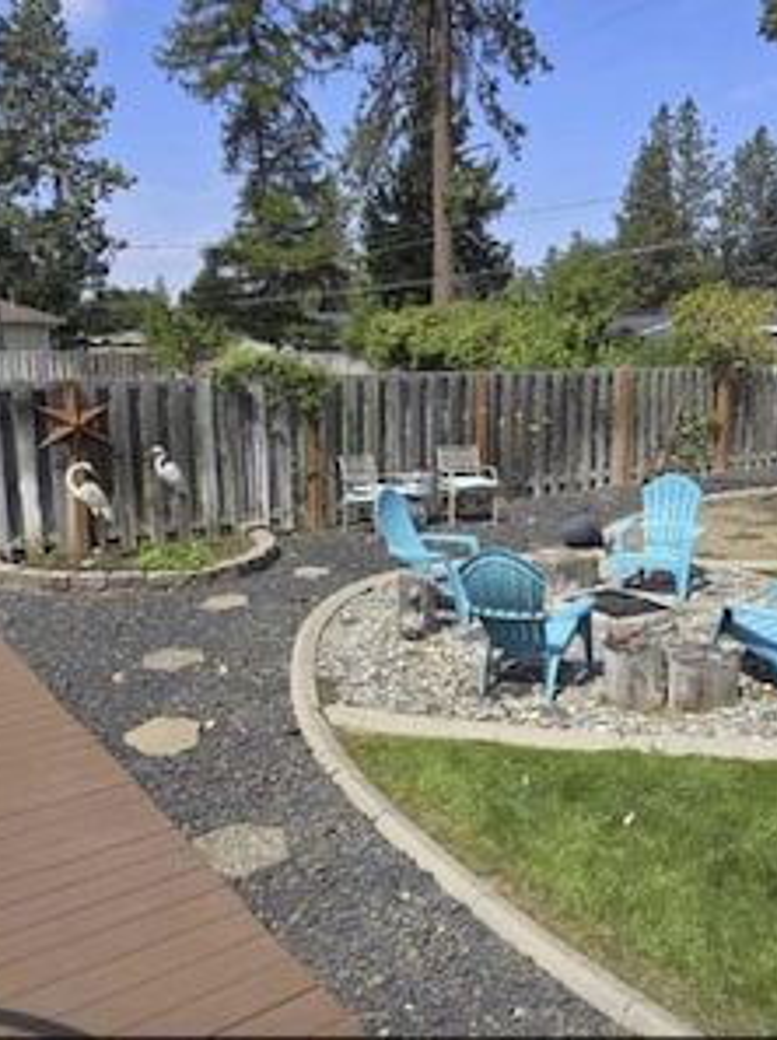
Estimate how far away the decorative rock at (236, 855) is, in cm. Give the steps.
Edges: (207, 862), (284, 831)
Actual span ≈ 30.6 cm
Span in the image = √((284 - 207)² + (862 - 831)²) = 83 px
Focal length ≈ 930 px
Distance from the camera = focal length × actual span / span in the image = 930 × 30.6 / 83 = 342.9 cm
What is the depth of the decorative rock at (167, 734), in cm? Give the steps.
Edges: (122, 737), (201, 737)
Actual span ≈ 37.2 cm
Span in the image = 201 - 122 = 79 px
Distance from the camera = focal length × actual span / span in the image = 930 × 37.2 / 79 = 437.9 cm
